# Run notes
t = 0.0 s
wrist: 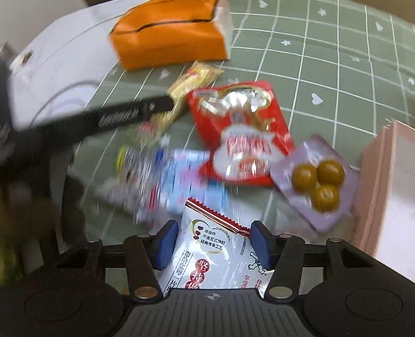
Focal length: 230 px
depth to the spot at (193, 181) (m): 0.216
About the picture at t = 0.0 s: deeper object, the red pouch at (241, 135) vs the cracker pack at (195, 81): cracker pack
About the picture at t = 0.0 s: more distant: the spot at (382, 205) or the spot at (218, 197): spot at (218, 197)
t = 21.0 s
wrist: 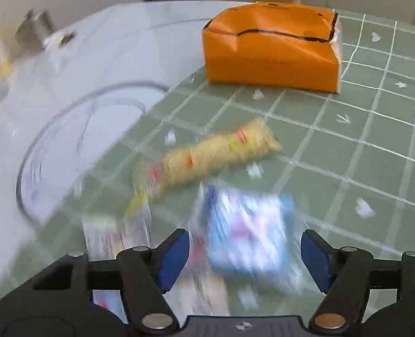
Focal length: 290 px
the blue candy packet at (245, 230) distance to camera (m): 0.197
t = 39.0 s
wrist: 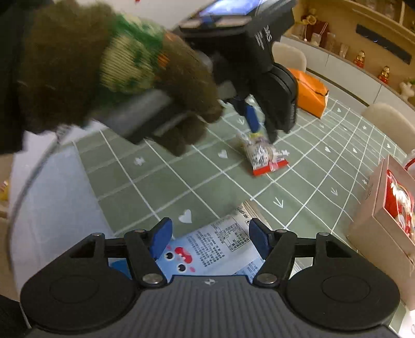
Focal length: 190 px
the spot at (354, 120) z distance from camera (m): 0.444
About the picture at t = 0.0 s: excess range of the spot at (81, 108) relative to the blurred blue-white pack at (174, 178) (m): 0.097
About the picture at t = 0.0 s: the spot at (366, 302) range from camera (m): 0.042
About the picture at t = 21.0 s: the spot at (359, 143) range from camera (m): 0.240
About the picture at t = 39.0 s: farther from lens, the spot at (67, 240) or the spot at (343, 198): spot at (343, 198)
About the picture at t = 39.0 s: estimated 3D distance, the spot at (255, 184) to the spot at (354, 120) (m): 0.477
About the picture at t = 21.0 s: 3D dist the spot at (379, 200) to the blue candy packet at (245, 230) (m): 0.109
